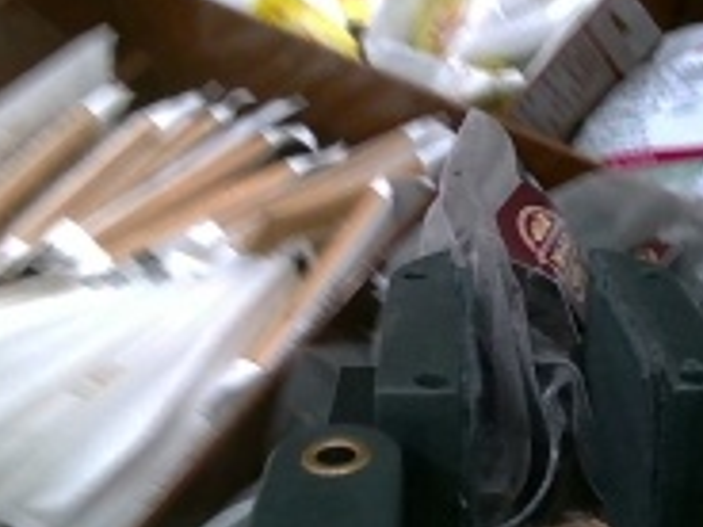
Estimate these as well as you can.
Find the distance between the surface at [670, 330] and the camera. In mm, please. 82 millimeters
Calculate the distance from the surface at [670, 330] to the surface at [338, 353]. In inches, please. 3.2 inches
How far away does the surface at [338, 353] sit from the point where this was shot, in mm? 155 millimeters
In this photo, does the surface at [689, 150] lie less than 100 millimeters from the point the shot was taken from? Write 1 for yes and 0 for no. 0
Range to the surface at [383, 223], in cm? 16.4 centimeters
